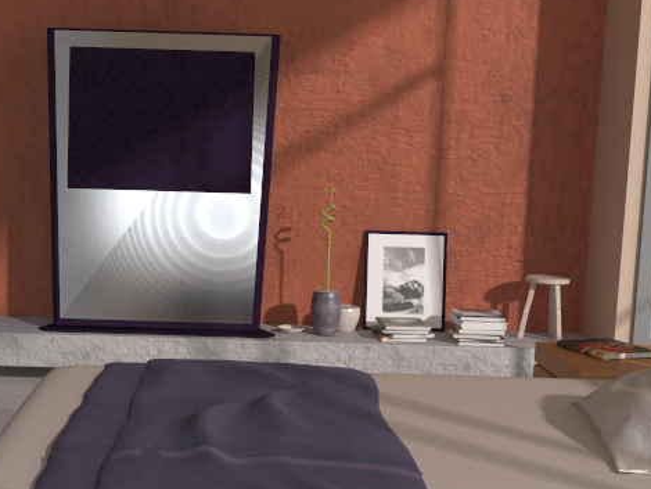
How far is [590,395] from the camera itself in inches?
141

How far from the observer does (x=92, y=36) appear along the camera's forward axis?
6.38 meters

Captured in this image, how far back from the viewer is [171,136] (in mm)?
6425

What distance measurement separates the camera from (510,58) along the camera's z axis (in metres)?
6.96

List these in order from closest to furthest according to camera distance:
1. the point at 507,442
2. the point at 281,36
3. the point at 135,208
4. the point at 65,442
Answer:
the point at 65,442
the point at 507,442
the point at 135,208
the point at 281,36

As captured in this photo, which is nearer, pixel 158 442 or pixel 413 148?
pixel 158 442

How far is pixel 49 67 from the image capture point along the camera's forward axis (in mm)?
6395

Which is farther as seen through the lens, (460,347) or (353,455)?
(460,347)

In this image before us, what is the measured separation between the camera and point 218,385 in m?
3.65

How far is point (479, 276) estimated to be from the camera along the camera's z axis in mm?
7061

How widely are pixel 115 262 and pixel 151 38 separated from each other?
3.87 ft

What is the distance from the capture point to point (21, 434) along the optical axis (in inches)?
121

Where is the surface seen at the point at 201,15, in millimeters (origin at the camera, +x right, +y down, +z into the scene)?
(-684, -1251, 6801)

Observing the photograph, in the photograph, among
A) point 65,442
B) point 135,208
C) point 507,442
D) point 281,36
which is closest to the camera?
point 65,442

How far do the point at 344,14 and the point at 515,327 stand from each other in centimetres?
201

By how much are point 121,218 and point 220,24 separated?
1.24 m

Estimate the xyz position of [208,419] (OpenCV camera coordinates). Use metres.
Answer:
(-0.29, 0.44, 3.06)

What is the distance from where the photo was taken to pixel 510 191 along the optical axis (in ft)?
23.1

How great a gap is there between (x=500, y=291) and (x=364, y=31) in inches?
64.9

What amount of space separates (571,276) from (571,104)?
3.15ft

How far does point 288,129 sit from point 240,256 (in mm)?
857

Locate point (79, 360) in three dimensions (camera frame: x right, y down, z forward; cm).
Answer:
(-129, 61, 634)

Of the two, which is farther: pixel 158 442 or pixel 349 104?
pixel 349 104
